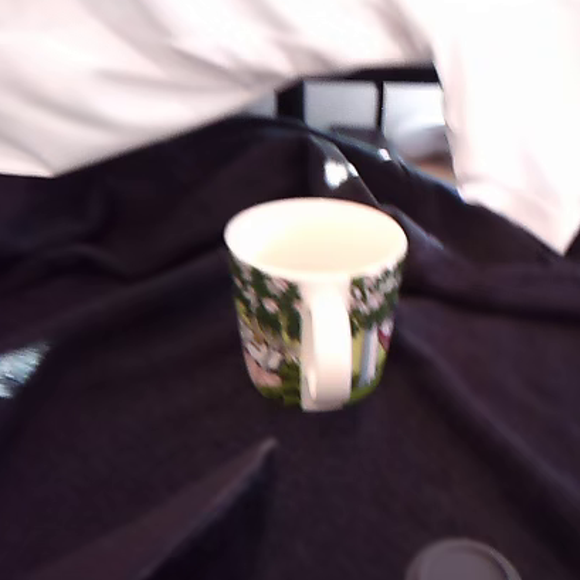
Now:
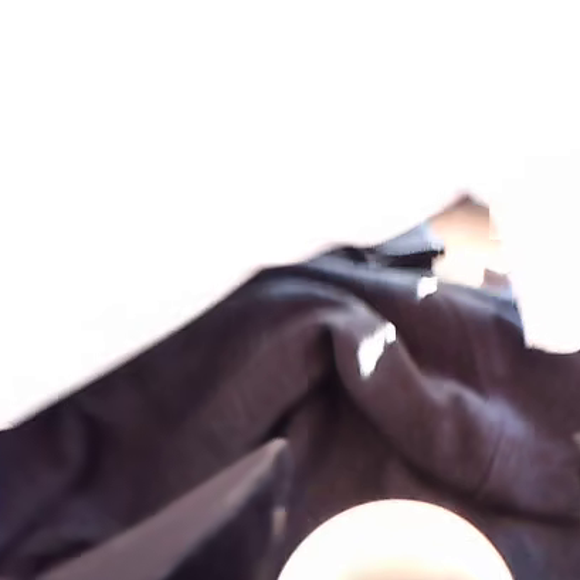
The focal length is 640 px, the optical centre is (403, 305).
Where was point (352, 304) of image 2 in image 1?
[327, 143]
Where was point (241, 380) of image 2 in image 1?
[234, 175]
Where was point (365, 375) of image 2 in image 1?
[328, 185]
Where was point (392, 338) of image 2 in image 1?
[355, 174]
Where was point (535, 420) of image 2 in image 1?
[454, 246]
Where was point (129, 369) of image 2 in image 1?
[150, 163]
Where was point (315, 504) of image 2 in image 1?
hidden
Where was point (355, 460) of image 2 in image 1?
hidden
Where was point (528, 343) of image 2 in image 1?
[458, 201]
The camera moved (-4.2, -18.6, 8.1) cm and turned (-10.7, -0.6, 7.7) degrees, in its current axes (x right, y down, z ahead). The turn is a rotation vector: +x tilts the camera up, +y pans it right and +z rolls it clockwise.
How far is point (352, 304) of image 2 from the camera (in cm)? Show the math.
Match in image 1: (327, 143)
Lens distortion: small
With the camera's turn undone = (327, 143) rotated by (10.7, 0.6, -7.7) degrees = (298, 21)
Shift in y = 21 − 304 = -283 px
Pixels from centre = 21 − 305 = -284 px
Depth = (focal length × move down − pixels from centre × move ahead) / shift = (640 × (-18.6) − (-284) × 8.1) / (-283) = (-11904 − (-2300.4)) / (-283) = -9603.6 / (-283) = 33.9 cm
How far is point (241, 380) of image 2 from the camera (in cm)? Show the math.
Match in image 1: (234, 175)
Lens distortion: small
With the camera's turn undone = (234, 175) rotated by (10.7, 0.6, -7.7) degrees = (207, 70)
Shift in y = 70 − 380 = -310 px
Pixels from centre = 70 − 305 = -235 px
Depth = (focal length × move down − pixels from centre × move ahead) / shift = (640 × (-18.6) − (-235) × 8.1) / (-310) = (-11904 − (-1903.5)) / (-310) = -10000.5 / (-310) = 32.3 cm
